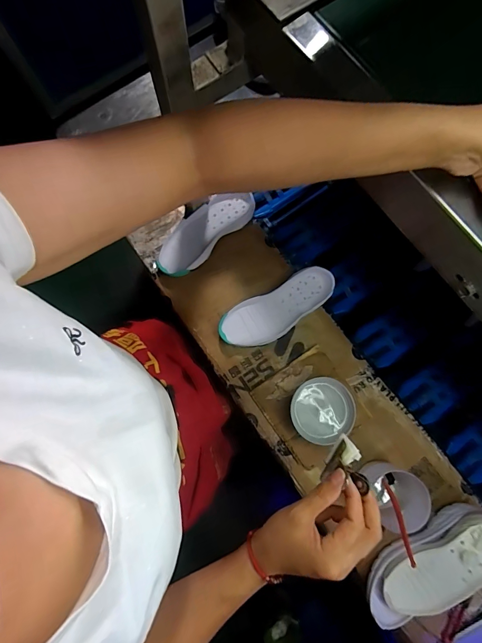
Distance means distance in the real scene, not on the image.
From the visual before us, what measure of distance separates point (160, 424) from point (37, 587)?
127mm

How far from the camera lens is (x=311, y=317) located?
0.694 m

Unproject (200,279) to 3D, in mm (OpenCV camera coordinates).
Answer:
(-86, -88, 724)

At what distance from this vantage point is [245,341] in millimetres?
660

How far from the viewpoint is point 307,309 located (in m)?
0.672

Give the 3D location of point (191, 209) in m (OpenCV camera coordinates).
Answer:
(-0.105, -0.236, 0.724)

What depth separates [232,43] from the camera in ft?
1.512

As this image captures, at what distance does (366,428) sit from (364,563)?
9.02 inches

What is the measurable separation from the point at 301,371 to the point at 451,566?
39.2 cm

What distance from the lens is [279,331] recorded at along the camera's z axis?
66.3 centimetres

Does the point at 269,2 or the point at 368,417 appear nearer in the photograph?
the point at 269,2

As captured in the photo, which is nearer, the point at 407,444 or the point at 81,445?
the point at 81,445

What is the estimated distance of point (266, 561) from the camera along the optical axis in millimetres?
321

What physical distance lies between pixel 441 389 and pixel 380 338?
161 mm

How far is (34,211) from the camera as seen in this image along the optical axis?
8.21 inches

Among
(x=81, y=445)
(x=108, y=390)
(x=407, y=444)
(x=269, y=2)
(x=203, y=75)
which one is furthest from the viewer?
(x=407, y=444)

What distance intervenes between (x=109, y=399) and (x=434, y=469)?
64.8cm

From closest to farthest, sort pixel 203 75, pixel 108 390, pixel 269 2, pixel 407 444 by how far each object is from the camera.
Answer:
pixel 108 390
pixel 269 2
pixel 203 75
pixel 407 444

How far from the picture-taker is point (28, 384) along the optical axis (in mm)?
198

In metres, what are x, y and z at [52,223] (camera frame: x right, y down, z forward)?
(-0.118, -0.062, 0.216)

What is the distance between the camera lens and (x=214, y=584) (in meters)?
0.341

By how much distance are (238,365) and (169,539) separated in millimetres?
430
